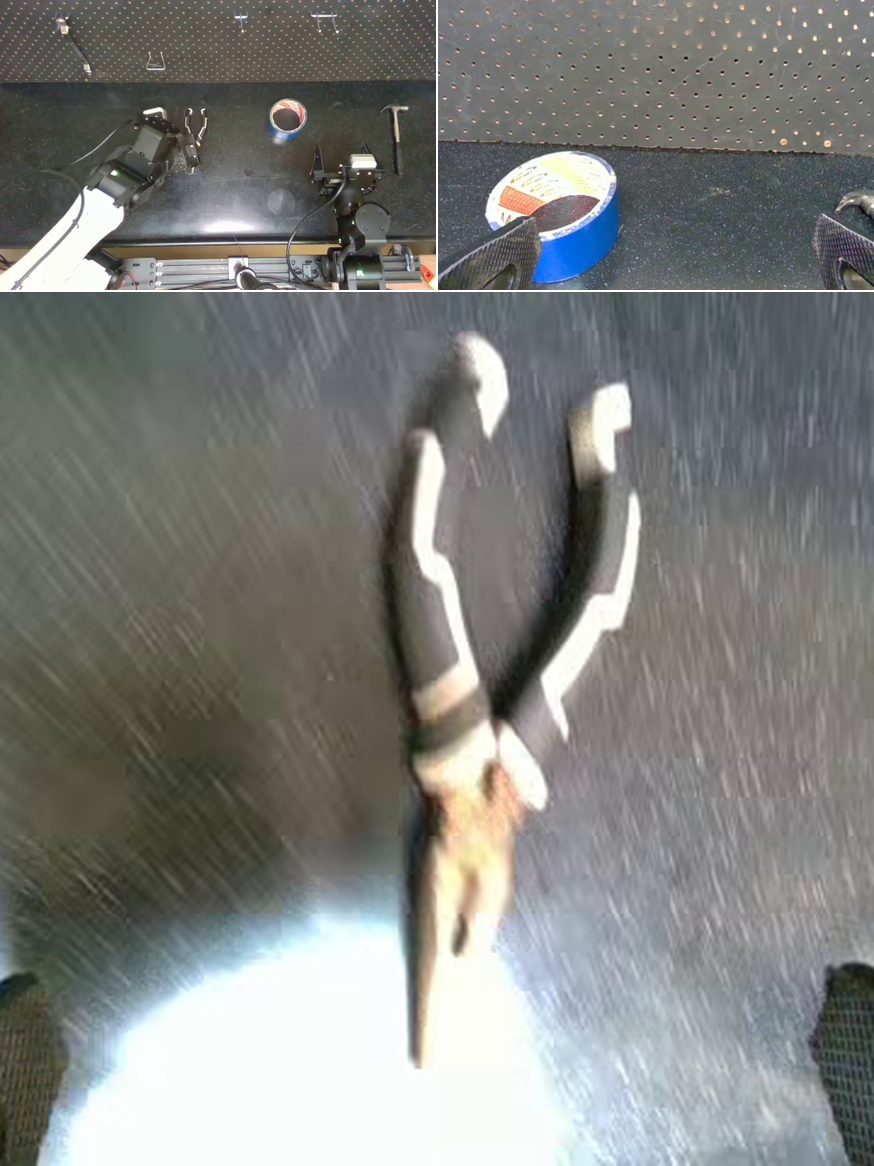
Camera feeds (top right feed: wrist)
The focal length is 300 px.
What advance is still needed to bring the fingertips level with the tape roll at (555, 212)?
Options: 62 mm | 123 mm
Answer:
123 mm
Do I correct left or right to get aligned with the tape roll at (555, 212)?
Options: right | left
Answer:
left
